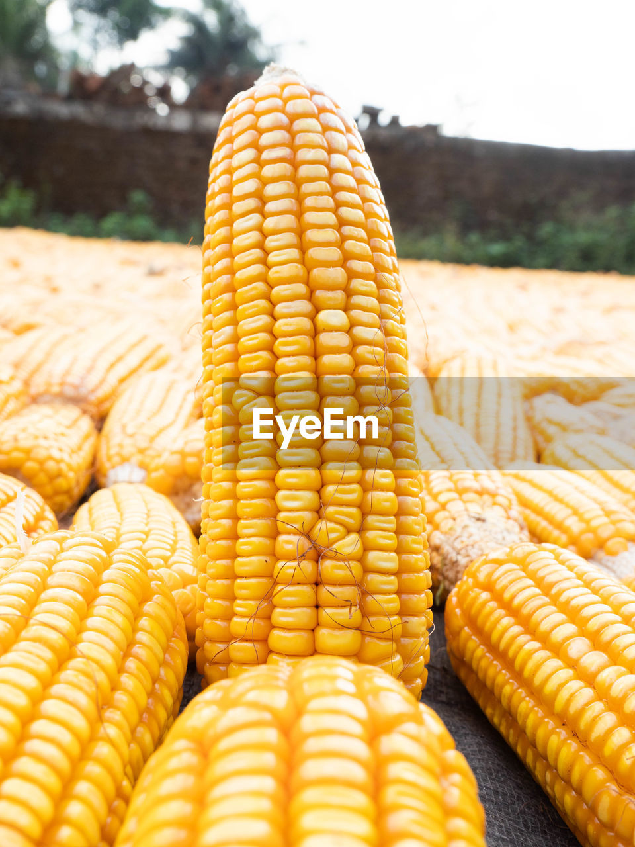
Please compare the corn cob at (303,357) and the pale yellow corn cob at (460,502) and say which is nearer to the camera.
the corn cob

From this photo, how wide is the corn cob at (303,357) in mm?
50 mm

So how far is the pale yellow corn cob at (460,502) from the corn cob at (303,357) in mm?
109 mm

